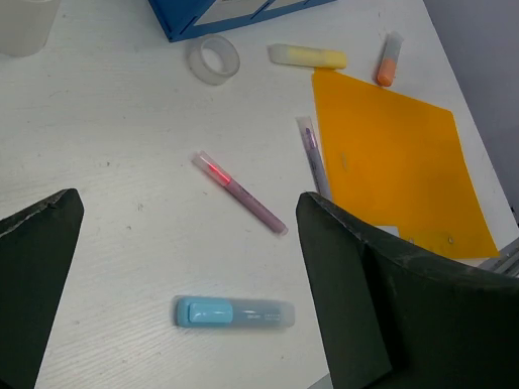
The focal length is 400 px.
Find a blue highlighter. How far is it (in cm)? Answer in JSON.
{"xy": [194, 311], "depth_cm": 31.6}
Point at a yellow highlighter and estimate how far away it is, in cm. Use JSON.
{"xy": [282, 54], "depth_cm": 46.5}
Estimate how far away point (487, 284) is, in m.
0.06
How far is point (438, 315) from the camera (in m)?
0.06
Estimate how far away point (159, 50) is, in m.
0.39
